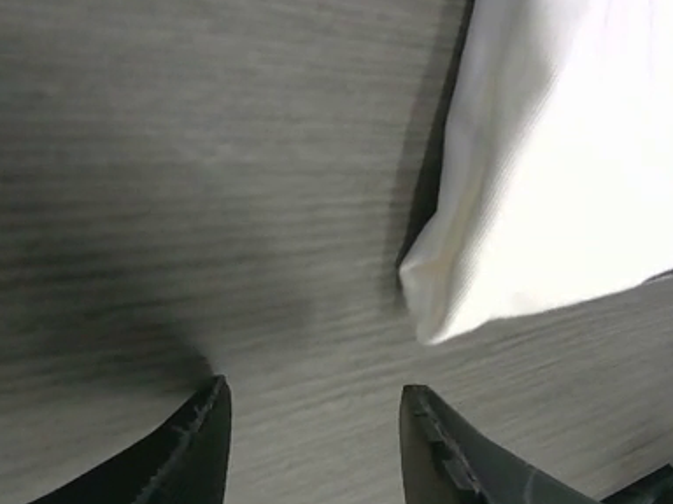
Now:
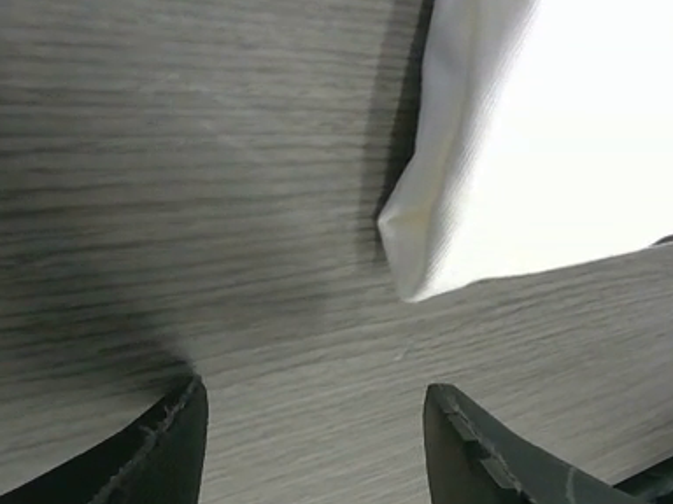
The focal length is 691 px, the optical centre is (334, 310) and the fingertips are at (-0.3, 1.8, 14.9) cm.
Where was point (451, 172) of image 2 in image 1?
[471, 228]
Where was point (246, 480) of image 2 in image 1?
out of view
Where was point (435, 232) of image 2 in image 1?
[455, 282]
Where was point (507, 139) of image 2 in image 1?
[523, 200]
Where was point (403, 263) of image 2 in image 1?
[424, 309]
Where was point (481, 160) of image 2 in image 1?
[499, 217]
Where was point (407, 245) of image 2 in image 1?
[427, 293]
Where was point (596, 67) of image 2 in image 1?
[601, 136]
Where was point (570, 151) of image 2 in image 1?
[575, 207]
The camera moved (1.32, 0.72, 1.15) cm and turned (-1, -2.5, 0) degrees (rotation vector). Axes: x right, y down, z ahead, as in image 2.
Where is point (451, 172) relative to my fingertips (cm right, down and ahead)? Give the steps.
Match in image 1: (471, 228)
Lens distortion: small
With the camera's turn undone = (471, 228) rotated by (1, 2.5, 0) degrees = (503, 215)
Parallax in x = 503 − 451 = 52 px
Pixels from centre = 503 − 334 = 169 px
Depth = (focal length × move right − pixels from centre × move ahead) ÷ parallax = (691 × 1.32 − 169 × 1.15) ÷ 52 = (912.12 − 194.35) ÷ 52 = 717.77 ÷ 52 = 13.8 cm
Right of the camera = (x − centre x) × depth ÷ focal length = (451 − 334) × 13.8 ÷ 691 = 2.3 cm
Down from the camera = (y − centre y) × depth ÷ focal length = (172 − 310) × 13.8 ÷ 691 = -2.8 cm
Offset = (right, down, depth) − fingertips = (2.3, -2.8, 13.8) − (-0.3, 1.8, 14.9) = (2.6, -4.6, -1.1) cm
Would the fingertips close on that exact spot? no
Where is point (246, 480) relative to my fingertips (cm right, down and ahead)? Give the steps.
Match in image 1: out of view, so can't triangulate
Depth by eye ≈ 17.6 cm
Right of the camera = (x − centre x) × depth ÷ focal length = (246 − 334) × 17.6 ÷ 691 = -2.2 cm
Down from the camera = (y − centre y) × depth ÷ focal length = (480 − 310) × 17.6 ÷ 691 = 4.3 cm
Offset = (right, down, depth) − fingertips = (-2.2, 4.3, 17.6) − (-0.3, 1.8, 14.9) = (-1.9, 2.5, 2.7) cm
Would the fingertips close on that exact spot? no
